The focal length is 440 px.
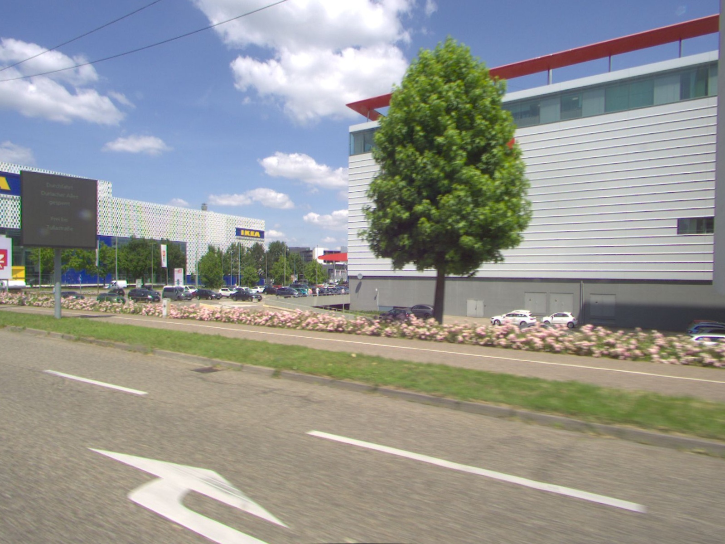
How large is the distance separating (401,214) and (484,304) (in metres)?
46.1

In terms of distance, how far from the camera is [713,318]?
4332cm

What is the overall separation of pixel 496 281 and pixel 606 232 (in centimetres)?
1292

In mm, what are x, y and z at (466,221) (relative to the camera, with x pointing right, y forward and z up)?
(2608, 11255, 1215)

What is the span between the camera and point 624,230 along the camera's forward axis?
47.3 metres

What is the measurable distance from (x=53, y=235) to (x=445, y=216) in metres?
15.0

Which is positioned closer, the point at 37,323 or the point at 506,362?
the point at 506,362

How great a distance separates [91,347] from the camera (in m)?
11.0

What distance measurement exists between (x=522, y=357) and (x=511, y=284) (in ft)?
154

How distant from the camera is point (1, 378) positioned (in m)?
6.94

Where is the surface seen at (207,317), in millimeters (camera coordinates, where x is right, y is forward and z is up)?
(-6262, 17868, -1762)

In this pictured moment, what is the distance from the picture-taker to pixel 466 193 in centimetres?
1111

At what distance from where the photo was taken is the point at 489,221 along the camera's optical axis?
37.1 ft

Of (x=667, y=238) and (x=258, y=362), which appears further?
(x=667, y=238)

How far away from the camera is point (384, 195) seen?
12641mm

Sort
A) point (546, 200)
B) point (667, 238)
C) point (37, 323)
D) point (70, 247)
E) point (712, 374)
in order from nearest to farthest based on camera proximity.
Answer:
point (712, 374)
point (37, 323)
point (70, 247)
point (667, 238)
point (546, 200)

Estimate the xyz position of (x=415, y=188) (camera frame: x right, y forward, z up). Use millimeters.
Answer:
(1427, 12110, 2158)

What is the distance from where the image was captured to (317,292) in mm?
64568

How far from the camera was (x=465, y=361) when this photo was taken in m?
8.41

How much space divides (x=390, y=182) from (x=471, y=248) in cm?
284

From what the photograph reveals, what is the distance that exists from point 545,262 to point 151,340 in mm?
48702

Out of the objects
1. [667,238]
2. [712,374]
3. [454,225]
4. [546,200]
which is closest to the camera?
[712,374]

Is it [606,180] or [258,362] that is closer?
[258,362]
